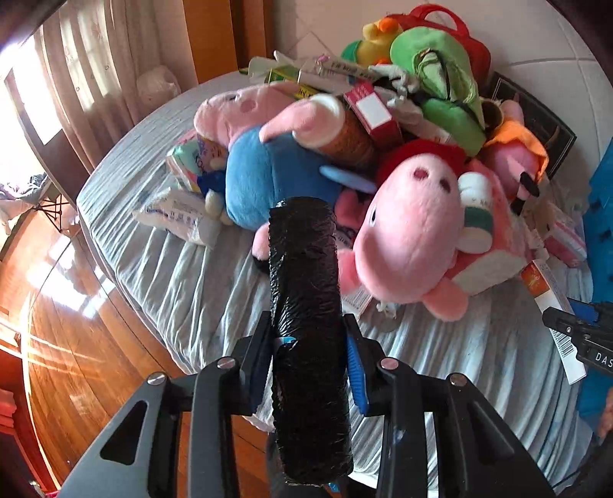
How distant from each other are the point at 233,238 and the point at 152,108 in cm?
137.9

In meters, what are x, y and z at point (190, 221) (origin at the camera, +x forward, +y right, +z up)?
(0.242, -0.129, 0.042)

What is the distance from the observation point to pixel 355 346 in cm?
8.7

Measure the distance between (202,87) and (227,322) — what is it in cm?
76.5

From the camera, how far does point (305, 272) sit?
10.7cm

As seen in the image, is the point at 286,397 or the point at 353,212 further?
the point at 353,212

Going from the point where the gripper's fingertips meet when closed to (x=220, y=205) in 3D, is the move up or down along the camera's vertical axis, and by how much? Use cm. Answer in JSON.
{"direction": "up", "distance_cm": 9.4}

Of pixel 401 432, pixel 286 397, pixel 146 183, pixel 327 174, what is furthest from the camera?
pixel 146 183

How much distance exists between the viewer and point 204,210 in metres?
0.246

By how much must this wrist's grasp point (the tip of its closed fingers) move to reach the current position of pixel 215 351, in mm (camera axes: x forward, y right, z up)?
(82, -90, -59)

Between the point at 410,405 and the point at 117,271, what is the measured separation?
0.363 metres

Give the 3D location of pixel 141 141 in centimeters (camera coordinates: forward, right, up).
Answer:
(42.3, -40.1, 28.9)

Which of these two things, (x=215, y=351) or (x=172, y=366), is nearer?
(x=215, y=351)

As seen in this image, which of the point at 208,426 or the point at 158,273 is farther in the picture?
the point at 158,273

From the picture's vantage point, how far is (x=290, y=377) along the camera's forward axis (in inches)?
3.48

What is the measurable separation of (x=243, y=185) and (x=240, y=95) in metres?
0.126

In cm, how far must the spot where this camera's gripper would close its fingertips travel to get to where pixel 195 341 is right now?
14.9

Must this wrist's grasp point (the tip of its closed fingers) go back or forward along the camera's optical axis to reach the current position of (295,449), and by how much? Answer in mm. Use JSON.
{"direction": "back", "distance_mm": 58}

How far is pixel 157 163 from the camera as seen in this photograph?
0.373m

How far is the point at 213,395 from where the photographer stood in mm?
57

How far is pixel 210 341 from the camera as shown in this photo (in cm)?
21.8

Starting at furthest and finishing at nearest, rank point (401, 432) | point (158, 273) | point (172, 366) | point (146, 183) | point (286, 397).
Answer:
point (172, 366)
point (146, 183)
point (158, 273)
point (286, 397)
point (401, 432)

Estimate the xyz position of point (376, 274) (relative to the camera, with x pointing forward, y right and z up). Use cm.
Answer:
(14.7, 4.6, -1.0)

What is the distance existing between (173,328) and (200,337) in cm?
3.5

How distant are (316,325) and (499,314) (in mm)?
213

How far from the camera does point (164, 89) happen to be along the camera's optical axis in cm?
89.1

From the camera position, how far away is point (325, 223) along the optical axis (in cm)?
11.8
